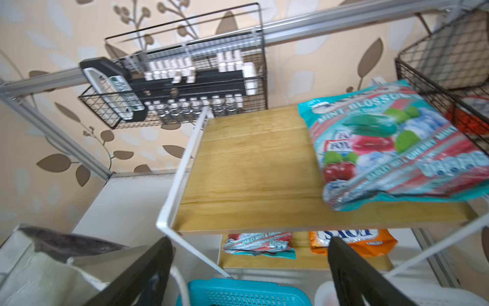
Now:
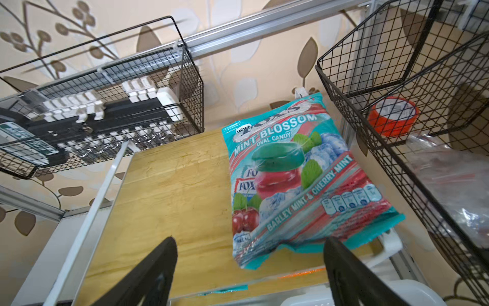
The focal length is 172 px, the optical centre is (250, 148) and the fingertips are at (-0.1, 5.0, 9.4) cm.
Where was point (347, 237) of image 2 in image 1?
[448, 195]
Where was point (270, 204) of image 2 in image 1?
[368, 160]
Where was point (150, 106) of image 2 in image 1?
[233, 78]
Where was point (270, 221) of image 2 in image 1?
[369, 173]
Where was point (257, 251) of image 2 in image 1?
[355, 196]
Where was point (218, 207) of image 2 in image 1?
[298, 167]
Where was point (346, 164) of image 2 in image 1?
[450, 133]
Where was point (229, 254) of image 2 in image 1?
[315, 202]
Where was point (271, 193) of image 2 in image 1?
[367, 151]
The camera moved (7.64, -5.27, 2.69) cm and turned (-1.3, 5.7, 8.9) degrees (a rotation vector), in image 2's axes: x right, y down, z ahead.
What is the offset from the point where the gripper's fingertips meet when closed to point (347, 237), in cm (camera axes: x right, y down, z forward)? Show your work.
Match in image 1: (448, 195)
Lens distortion: small
With the camera's turn undone = (448, 195) rotated by (1.3, -5.7, -8.9) degrees = (416, 160)
Parallax in y = 160 - 237 = -77 px
Pixels from centre = 160 - 148 = 12 px
Depth = (focal length * move down - pixels from centre * move ahead) / parallax = (172 * (-5.27) - 12 * 2.69) / (-77) = (-906.44 - 32.28) / (-77) = -938.72 / (-77) = 12.2 cm
Right of the camera ≈ 6.9 cm
Down from the camera ≈ 5.9 cm
From the fingertips = (right, down, depth) - fingertips = (6.9, 5.9, 12.2) - (-0.1, 5.0, 9.4) = (7.0, 0.9, 2.8) cm
If I closed now, would that point be between the fingertips? no
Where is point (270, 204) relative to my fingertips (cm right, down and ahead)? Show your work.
Match in image 1: (368, 160)
Lens distortion: small
With the camera's turn undone = (368, 160) rotated by (1.3, -5.7, -8.9) degrees = (345, 139)
Parallax in x = 345 - 270 = 75 px
Pixels from centre = 345 - 250 = 95 px
Depth = (focal length * move right - pixels from centre * move ahead) / parallax = (172 * 7.64 - 95 * 2.69) / 75 = (1314.08 - 255.55) / 75 = 1058.53 / 75 = 14.1 cm
Right of the camera ≈ 1.7 cm
Down from the camera ≈ 4.3 cm
From the fingertips = (right, down, depth) - fingertips = (1.7, 4.3, 14.1) - (-0.1, 5.0, 9.4) = (1.8, -0.7, 4.7) cm
If I closed now, would that point be between the fingertips? no
